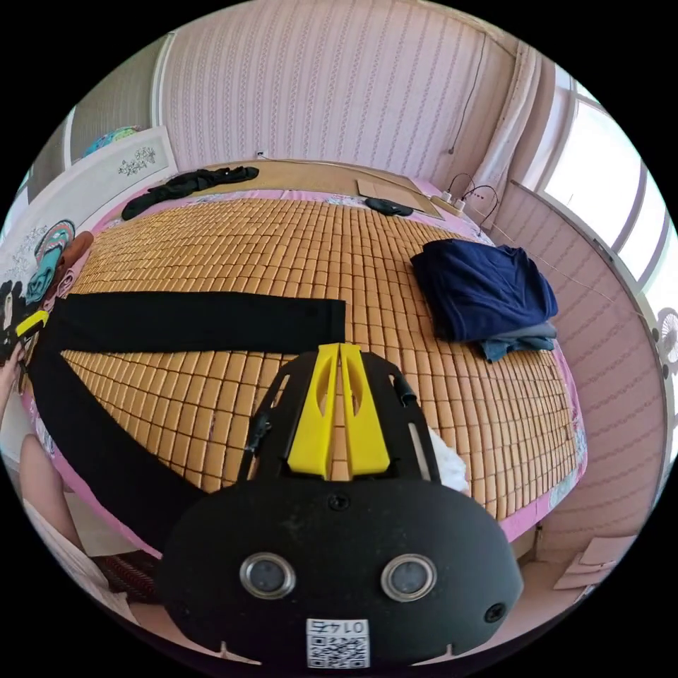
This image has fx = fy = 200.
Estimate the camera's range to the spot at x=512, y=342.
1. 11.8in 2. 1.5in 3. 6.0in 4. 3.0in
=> 1
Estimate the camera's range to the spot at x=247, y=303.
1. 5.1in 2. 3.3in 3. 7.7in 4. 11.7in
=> 4
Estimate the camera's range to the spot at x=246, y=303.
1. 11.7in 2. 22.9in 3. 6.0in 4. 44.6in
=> 1
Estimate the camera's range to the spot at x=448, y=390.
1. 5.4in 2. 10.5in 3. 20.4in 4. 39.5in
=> 2
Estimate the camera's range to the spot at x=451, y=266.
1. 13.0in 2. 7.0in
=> 1
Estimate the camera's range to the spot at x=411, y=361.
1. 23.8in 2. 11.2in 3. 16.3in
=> 2
